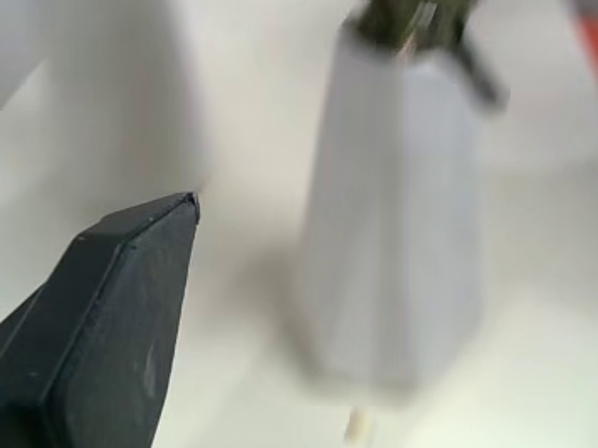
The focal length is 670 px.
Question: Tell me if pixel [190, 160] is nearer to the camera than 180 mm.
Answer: No

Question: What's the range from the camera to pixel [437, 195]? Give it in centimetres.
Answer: Approximately 21.6 cm

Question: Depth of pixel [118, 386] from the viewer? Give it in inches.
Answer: Approximately 2.9 in

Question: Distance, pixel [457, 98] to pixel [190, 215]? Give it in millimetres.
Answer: Approximately 124 mm

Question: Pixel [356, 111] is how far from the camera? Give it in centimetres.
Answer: Approximately 19.8 cm

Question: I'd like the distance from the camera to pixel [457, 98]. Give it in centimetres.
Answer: Approximately 19.9 cm

